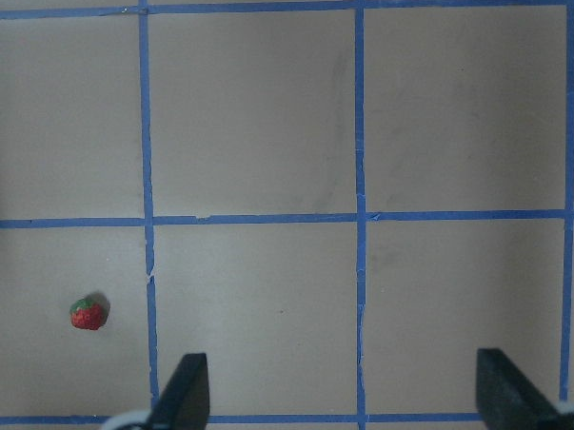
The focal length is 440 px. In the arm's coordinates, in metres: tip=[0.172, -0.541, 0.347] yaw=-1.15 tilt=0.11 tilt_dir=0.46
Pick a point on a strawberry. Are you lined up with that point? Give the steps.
Strawberry: pixel (88, 315)
Going straight down, the gripper lands at: (321, 255)
Offset right in the picture ≈ -0.260 m
Offset up in the picture ≈ -0.059 m
Picture right, in the arm's axes = (cos(yaw), sin(yaw)) = (cos(-1.15), sin(-1.15)) = (0.408, -0.913)
Picture up, in the arm's axes = (-sin(yaw), cos(yaw)) = (0.913, 0.408)
Move = offset right × picture right + offset up × picture up = -0.260 × (0.408, -0.913) + (-0.059) × (0.913, 0.408) = (-0.160, 0.213) m
New position = tip + move = (0.172, -0.541) + (-0.160, 0.213) = (0.012, -0.328) m
Distance to move = √((-0.160)² + 0.213²) = 0.266 m
Lined up (within 0.02 m)? 0.266 ≥ 0.02, so no
